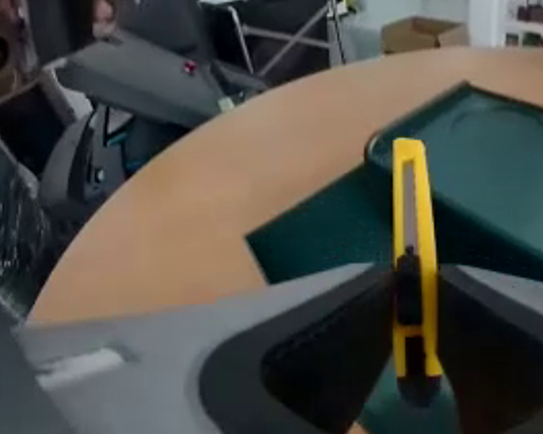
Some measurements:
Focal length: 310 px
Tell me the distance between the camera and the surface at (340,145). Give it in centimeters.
37.9

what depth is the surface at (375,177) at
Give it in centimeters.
22.4

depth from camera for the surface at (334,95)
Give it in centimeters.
48.2

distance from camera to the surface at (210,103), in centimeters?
64.4

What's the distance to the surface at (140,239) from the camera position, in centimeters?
37.3

